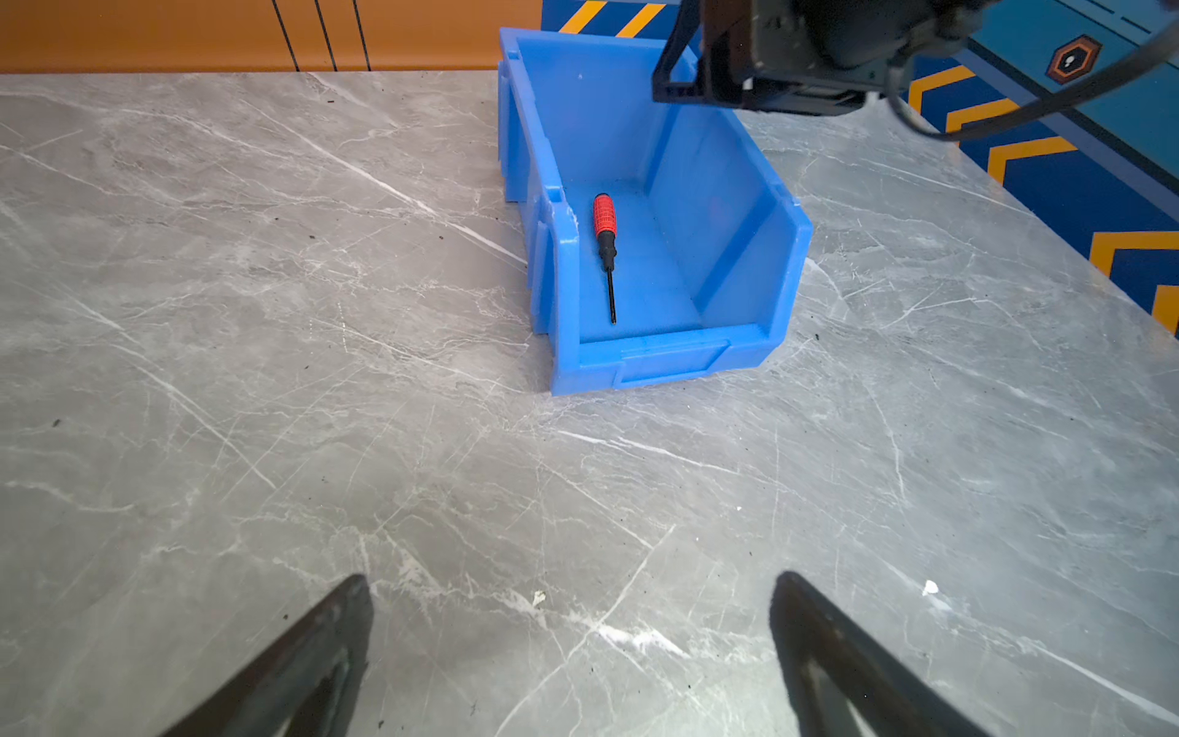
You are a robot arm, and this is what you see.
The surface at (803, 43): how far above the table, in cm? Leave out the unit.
19.1
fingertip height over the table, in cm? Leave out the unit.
15.0
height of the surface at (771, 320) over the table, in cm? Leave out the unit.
7.4
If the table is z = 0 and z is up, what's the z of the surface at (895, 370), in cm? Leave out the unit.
0.0
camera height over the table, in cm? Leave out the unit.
25.6
